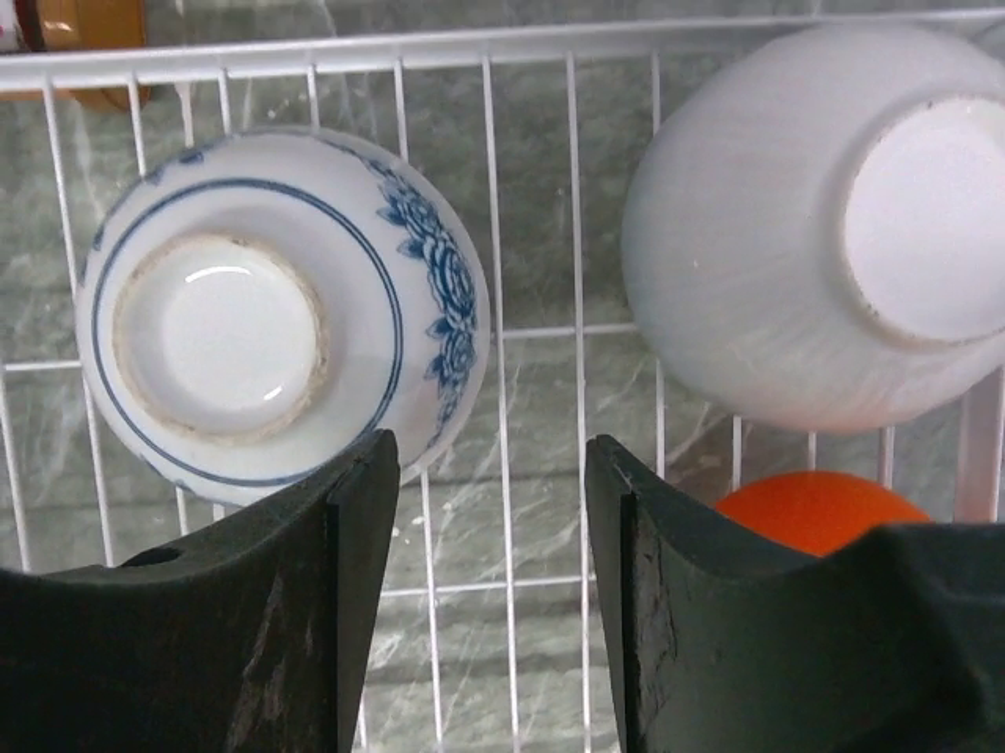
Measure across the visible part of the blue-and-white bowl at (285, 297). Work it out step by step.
Real size: about 10.4 cm
Opposite edges: (78, 343), (484, 282)
Apparent size = sqrt((484 - 78)^2 + (343 - 282)^2) = 411 px
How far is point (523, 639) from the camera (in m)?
0.260
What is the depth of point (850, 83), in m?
0.140
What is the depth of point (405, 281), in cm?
15.2
